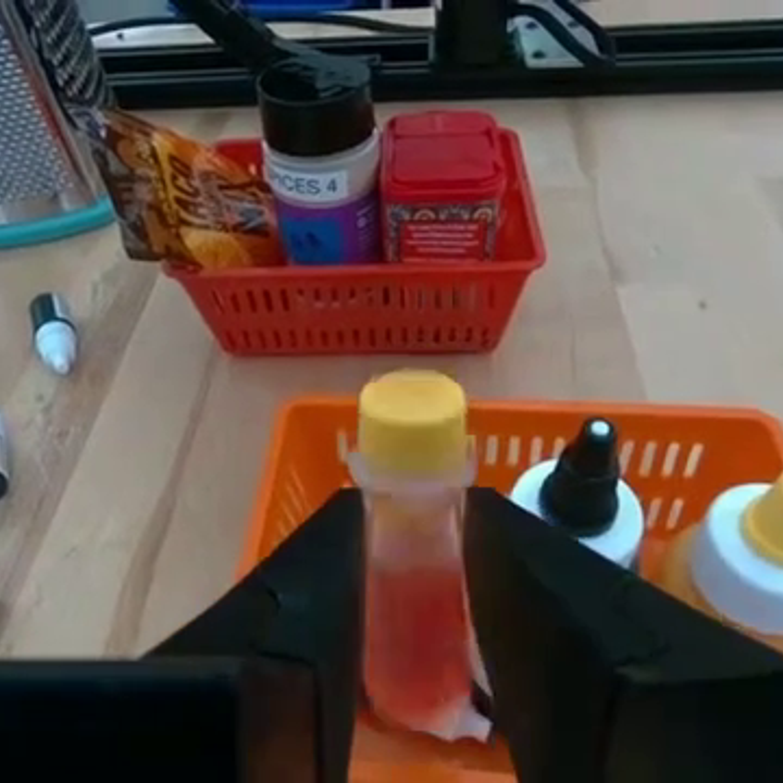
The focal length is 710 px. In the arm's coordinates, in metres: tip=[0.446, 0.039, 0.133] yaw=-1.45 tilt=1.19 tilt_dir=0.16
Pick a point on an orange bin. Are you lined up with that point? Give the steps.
Orange bin: pixel (666, 442)
Where the gripper would land if lowered straight down: (413, 515)
Offset right in the picture: about 0.082 m
Offset up in the picture: about 0.083 m
Picture right, in the arm's axes = (cos(yaw), sin(yaw)) = (cos(-1.45), sin(-1.45)) = (0.121, -0.993)
Picture up, in the arm's axes = (-sin(yaw), cos(yaw)) = (0.993, 0.121)
Move = offset right * picture right + offset up * picture up = 0.082 * (0.121, -0.993) + 0.083 * (0.993, 0.121) = (0.092, -0.071) m
Goal = tip + move = (0.446, 0.039) + (0.092, -0.071) = (0.538, -0.032) m
Length of the move = sqrt(0.092^2 + (-0.071)^2) = 0.116 m
Lined up (within 0.02 m)? 0.116 >= 0.02, so no
